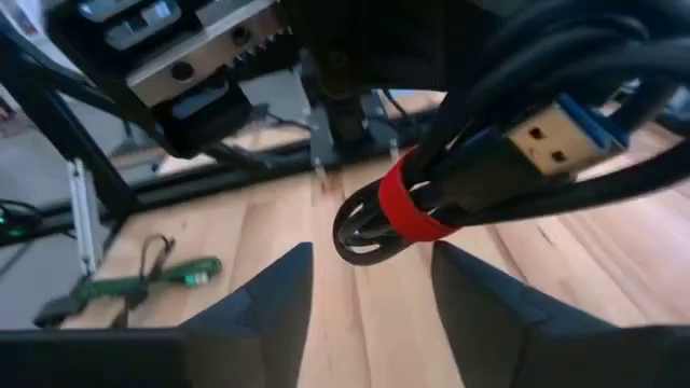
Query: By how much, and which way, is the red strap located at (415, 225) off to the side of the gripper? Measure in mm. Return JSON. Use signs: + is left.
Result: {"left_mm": -12}
